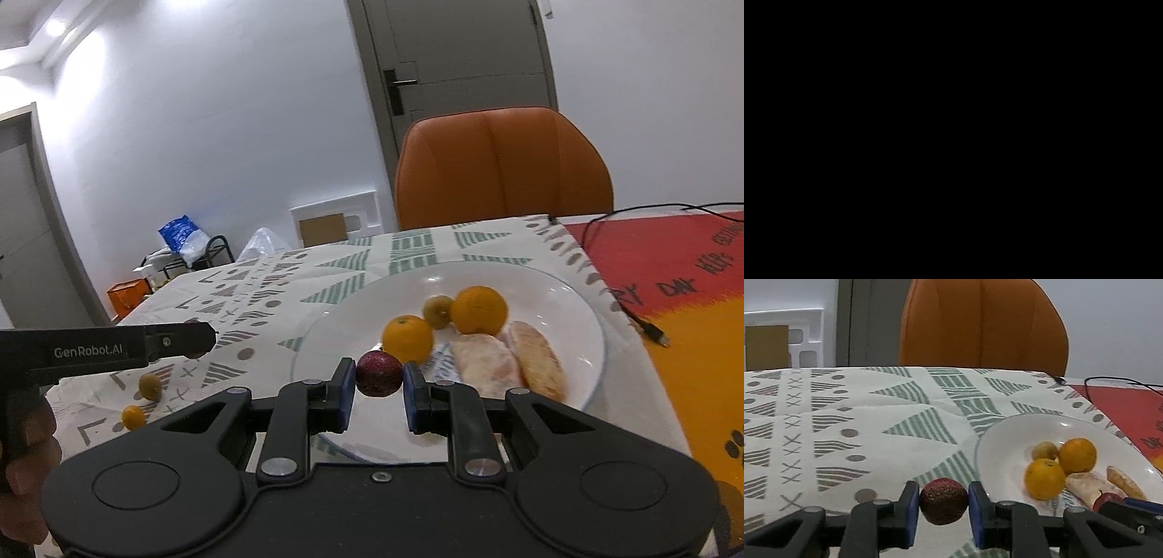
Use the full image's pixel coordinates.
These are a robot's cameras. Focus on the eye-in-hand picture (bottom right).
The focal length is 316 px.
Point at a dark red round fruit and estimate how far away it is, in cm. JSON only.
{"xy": [943, 502], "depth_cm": 13.1}
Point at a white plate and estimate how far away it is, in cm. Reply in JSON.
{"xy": [1004, 437], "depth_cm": 31.3}
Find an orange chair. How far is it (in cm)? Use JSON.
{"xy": [983, 322], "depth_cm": 79.2}
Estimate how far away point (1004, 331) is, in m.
0.809
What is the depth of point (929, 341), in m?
0.673
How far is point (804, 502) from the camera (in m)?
0.229
